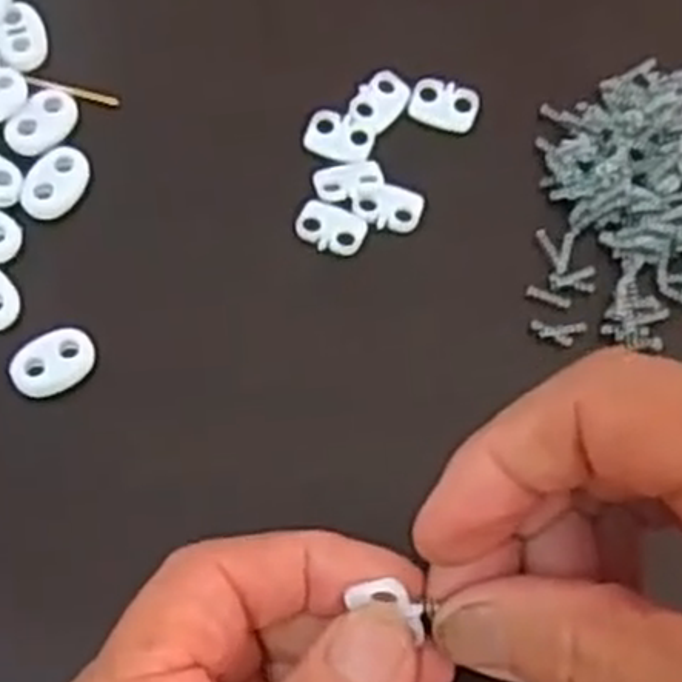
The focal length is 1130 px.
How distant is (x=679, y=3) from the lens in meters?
0.37

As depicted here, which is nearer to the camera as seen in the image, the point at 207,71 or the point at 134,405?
the point at 134,405

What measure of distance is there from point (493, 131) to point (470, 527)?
16.1 cm

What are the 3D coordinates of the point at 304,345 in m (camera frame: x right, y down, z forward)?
(-0.010, 0.002, 0.307)

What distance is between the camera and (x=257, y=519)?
28.6 cm

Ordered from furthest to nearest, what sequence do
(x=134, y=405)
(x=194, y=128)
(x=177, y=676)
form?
(x=194, y=128) → (x=134, y=405) → (x=177, y=676)

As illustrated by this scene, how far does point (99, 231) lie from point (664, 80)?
0.16 meters

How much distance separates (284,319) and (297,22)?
0.10 m

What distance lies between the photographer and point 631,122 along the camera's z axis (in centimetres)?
34.2

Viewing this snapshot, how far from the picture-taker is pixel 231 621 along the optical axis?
20.7cm

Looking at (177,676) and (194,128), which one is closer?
(177,676)

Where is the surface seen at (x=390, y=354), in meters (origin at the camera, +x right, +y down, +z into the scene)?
(0.012, 0.004, 0.310)

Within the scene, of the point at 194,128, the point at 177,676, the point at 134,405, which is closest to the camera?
the point at 177,676

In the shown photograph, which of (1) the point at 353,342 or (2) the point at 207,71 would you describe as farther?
(2) the point at 207,71

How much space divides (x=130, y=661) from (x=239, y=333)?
12.6cm

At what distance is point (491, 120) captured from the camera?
0.34 meters

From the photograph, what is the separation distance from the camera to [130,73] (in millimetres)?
339

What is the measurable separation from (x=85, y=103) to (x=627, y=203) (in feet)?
0.50

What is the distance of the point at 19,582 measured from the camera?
0.880 ft

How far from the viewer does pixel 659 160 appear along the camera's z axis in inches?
13.17

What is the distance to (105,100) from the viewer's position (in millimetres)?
333

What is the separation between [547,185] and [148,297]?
0.12 m

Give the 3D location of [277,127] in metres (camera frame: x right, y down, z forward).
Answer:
(-0.019, -0.060, 0.334)
